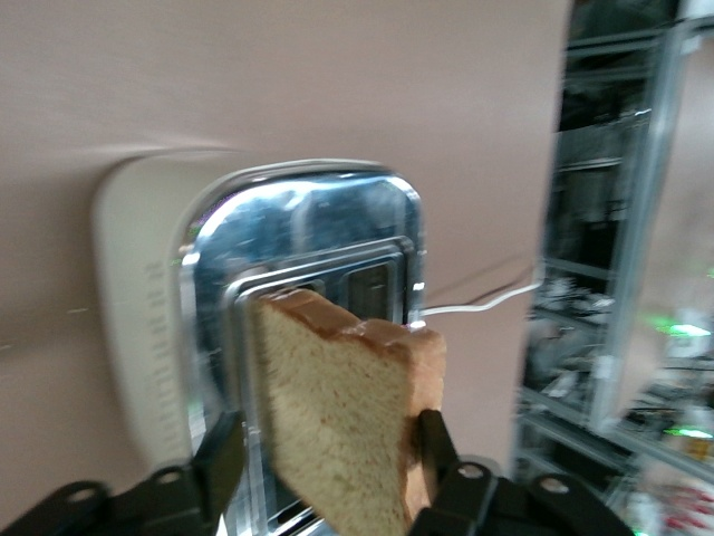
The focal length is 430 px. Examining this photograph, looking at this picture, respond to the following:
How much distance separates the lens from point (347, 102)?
417mm

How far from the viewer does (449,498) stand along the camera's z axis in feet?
0.328

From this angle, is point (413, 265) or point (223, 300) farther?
point (413, 265)

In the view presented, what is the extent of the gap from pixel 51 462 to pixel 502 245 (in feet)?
1.968

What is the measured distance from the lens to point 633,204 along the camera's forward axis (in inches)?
48.21

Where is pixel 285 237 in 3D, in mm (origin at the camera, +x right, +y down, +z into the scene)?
(-33, -14, 190)

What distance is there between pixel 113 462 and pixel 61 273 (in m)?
0.165

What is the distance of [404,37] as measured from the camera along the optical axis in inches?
17.49

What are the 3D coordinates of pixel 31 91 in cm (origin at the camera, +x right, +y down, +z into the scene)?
(-20.2, -11.0, 26.3)

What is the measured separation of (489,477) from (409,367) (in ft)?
0.135

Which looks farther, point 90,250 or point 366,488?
point 90,250

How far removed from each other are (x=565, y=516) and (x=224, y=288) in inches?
5.50

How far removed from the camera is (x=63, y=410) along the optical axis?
317mm

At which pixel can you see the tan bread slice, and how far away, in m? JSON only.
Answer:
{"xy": [346, 414], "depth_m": 0.168}

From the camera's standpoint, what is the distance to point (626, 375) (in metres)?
1.477

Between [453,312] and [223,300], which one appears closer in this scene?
[223,300]

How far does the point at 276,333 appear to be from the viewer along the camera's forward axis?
185 millimetres

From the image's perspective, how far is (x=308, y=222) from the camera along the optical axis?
197mm
